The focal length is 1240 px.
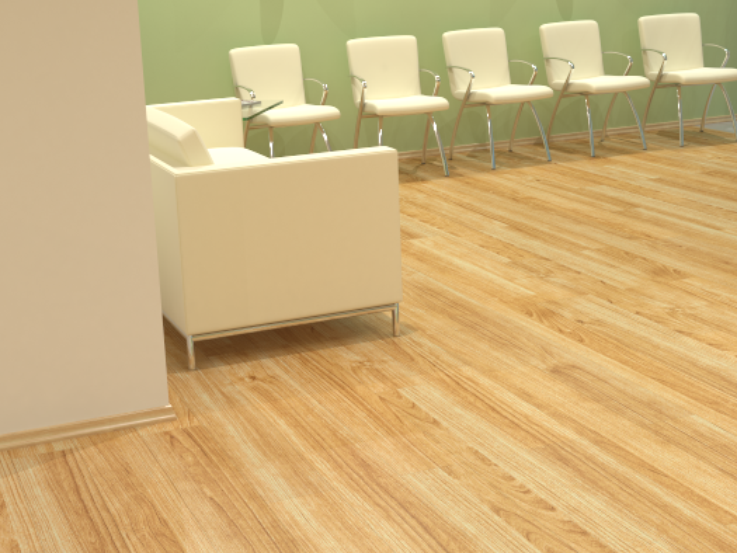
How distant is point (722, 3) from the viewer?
957cm

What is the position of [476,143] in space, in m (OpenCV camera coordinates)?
(0.78, -0.96, 9.00)

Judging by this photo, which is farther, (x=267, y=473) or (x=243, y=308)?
(x=243, y=308)

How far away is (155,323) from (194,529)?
89cm

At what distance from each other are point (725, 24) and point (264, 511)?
7346mm

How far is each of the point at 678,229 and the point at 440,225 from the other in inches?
48.6

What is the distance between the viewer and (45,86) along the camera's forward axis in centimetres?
372

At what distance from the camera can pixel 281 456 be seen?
380 centimetres

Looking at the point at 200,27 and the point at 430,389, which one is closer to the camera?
the point at 430,389

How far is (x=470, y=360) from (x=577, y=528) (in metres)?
1.36

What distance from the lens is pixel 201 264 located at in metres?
4.49

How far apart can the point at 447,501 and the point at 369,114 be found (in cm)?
500

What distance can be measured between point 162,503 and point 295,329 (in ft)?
5.27

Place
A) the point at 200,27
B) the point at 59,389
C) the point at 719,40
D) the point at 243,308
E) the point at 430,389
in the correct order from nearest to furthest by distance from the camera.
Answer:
the point at 59,389, the point at 430,389, the point at 243,308, the point at 200,27, the point at 719,40

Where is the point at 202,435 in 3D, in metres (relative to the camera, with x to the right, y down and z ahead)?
(-0.53, 0.51, 3.98)

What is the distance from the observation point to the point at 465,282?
18.4 feet

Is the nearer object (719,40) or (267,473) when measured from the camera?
(267,473)

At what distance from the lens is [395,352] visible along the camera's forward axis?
4.71 m

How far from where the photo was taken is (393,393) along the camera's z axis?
4.29 metres

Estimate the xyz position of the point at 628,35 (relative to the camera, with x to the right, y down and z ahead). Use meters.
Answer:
(1.93, -1.79, 9.31)

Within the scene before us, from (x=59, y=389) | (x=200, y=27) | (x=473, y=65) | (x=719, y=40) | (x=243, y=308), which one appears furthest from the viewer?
(x=719, y=40)

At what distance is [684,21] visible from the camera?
9201 mm

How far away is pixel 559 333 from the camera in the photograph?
4.87 meters
